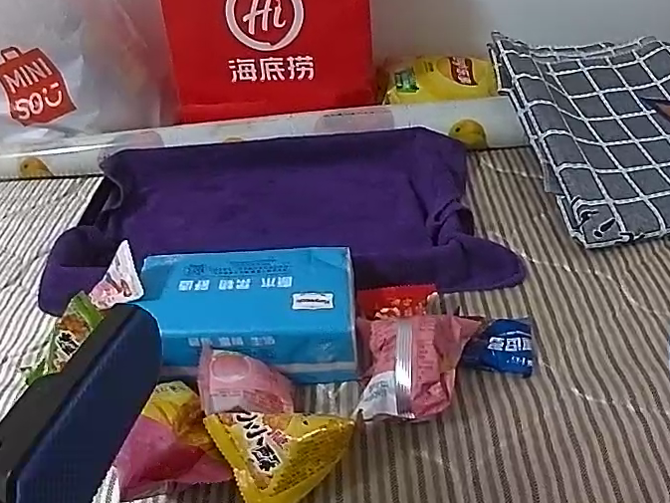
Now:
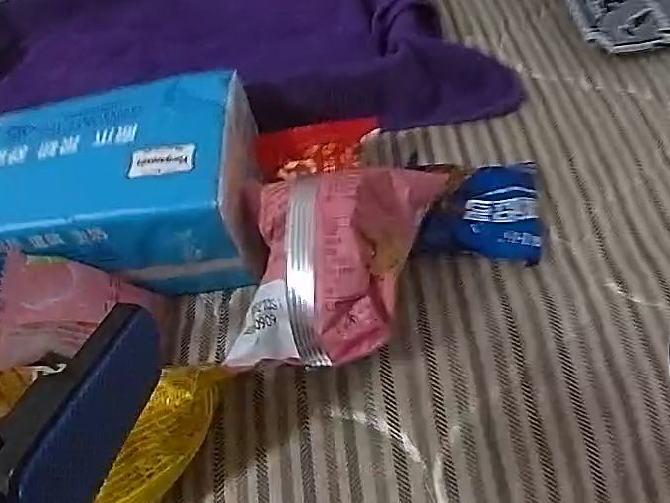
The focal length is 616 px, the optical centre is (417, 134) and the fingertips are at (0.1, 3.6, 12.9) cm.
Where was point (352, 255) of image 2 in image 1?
[432, 360]
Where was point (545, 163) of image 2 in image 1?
[537, 318]
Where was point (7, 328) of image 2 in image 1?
[208, 391]
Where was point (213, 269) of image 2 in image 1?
[333, 368]
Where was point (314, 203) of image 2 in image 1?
[411, 332]
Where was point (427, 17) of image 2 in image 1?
[464, 218]
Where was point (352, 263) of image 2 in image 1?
[432, 364]
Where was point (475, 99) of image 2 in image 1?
[494, 276]
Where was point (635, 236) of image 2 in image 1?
[590, 364]
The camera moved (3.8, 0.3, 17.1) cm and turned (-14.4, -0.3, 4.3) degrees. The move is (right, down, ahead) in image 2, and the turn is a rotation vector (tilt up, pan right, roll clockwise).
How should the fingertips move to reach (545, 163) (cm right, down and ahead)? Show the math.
Same point in image 1: (537, 318)
Lens distortion: too large to triangulate
Depth: about 28.4 cm
Right of the camera = (x - centre x) * depth / focal length = (545 - 417) * 28.4 / 616 = 5.9 cm
Down from the camera = (y - centre y) * depth / focal length = (163 - 134) * 28.4 / 616 = 1.3 cm
Offset = (right, down, depth) - fingertips = (5.9, 1.3, 28.4) - (0.1, 3.6, 12.9) = (5.8, -2.3, 15.5) cm
Would the fingertips close on that exact spot? no
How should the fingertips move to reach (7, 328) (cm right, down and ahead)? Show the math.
Same point in image 1: (208, 391)
Lens distortion: too large to triangulate
Depth: about 18.1 cm
Right of the camera: about -15.1 cm
Down from the camera: about 7.1 cm
Offset = (right, down, depth) - fingertips = (-15.1, 7.1, 18.1) - (0.1, 3.6, 12.9) = (-15.2, 3.5, 5.2) cm
Would the fingertips close on that exact spot? no
